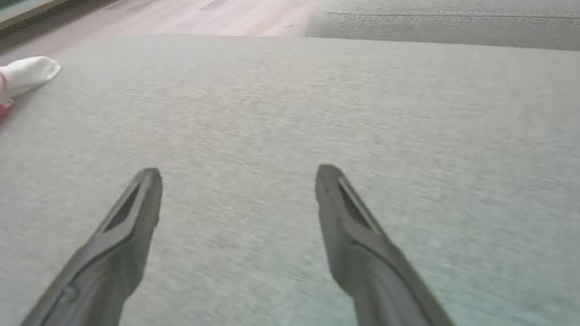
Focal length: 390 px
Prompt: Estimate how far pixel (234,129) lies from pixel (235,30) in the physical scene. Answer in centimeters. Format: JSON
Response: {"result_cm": 134.9}

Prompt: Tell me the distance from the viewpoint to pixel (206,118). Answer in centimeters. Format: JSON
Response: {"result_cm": 22.5}

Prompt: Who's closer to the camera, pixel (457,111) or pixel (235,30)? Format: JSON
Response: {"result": "pixel (457,111)"}

